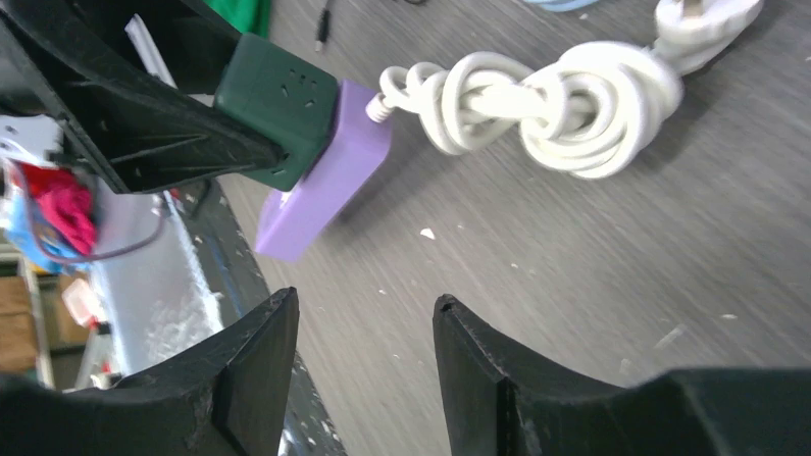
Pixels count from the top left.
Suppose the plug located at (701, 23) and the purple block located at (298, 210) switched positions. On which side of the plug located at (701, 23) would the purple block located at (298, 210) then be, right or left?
Right
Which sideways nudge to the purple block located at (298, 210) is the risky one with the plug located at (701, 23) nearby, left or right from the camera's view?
Right
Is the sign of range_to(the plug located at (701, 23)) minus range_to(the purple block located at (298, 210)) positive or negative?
Negative
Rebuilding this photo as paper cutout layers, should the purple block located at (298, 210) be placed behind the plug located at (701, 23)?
Yes
